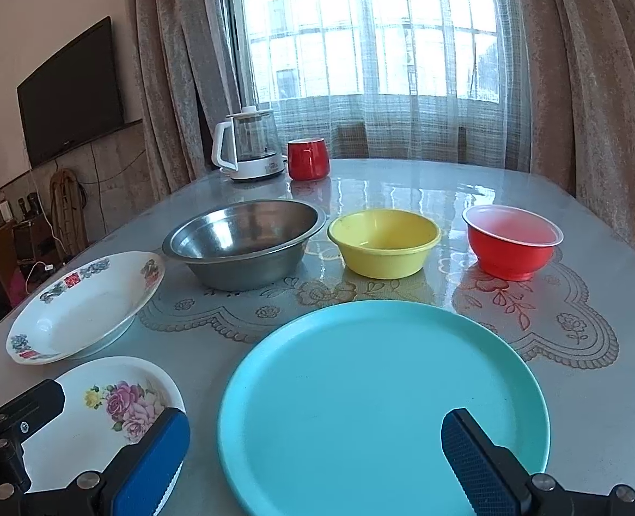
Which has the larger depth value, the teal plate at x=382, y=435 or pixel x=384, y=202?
Pixel x=384, y=202 sits farther back.

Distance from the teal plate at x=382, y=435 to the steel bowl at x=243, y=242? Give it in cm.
The distance is about 29.4 centimetres.

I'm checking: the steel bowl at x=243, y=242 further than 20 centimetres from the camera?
Yes.

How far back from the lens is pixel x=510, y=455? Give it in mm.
67 millimetres, roughly.

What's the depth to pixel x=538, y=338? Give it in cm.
I'd say 22.8 centimetres.

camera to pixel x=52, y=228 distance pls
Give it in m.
Its depth is about 1.628 metres.

